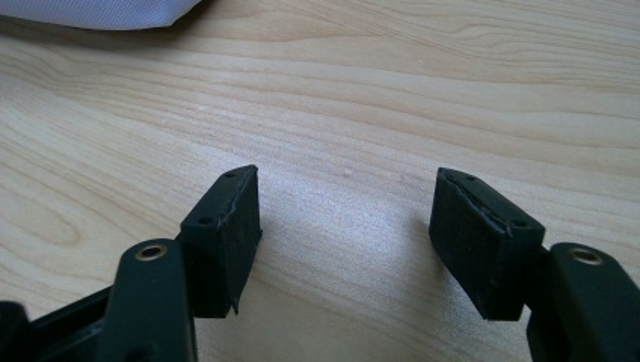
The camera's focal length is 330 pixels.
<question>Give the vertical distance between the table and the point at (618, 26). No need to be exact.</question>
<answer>0 cm</answer>
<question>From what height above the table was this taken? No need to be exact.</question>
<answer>10 cm</answer>
